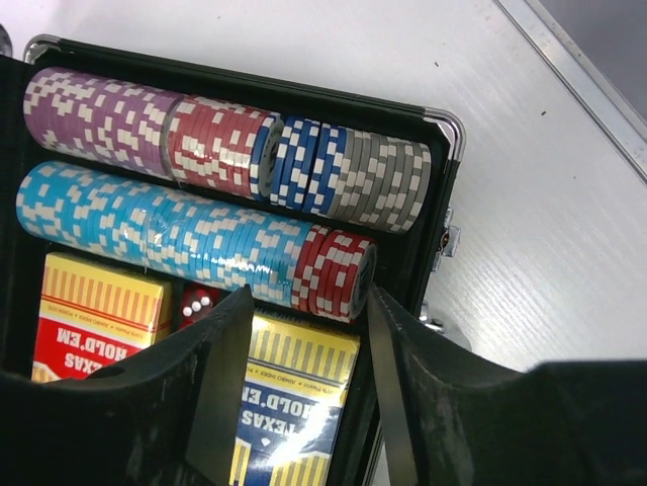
1. Check: the point at x=398, y=169 nearer than 40 cm to camera? True or false?
true
2. Check: the point at x=365, y=215 nearer than 30 cm to camera? True or false?
true
3. Check: the point at x=99, y=216 nearer than 30 cm to camera? True or false?
true
4. Check: the point at x=524, y=18 nearer than 30 cm to camera? True or false?
true
